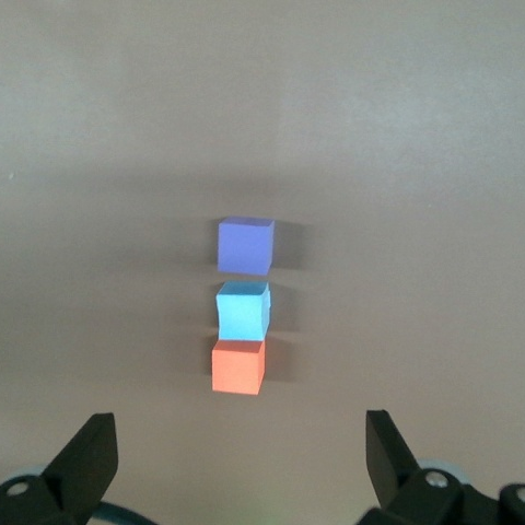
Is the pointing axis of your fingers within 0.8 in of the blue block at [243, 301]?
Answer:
No
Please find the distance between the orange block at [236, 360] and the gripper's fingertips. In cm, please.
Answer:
40 cm
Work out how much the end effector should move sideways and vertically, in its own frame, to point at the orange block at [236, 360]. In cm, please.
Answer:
Left: 3 cm; down: 11 cm
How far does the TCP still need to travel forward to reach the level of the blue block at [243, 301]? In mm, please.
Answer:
381 mm
